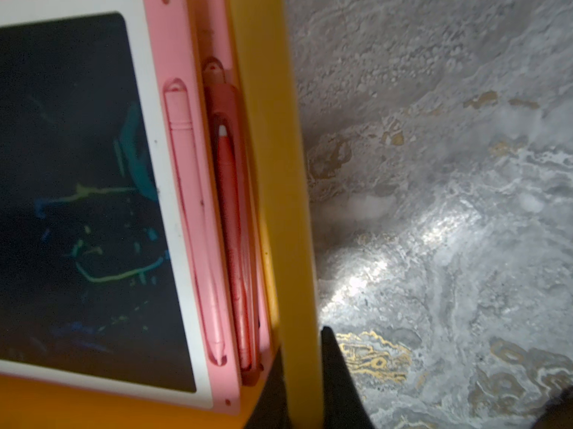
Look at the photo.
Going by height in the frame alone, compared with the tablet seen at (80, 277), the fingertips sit lower.
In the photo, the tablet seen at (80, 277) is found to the left of the gripper.
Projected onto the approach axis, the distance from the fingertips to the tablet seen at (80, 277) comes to 2.8 cm.
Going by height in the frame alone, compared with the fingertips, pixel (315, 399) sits lower.
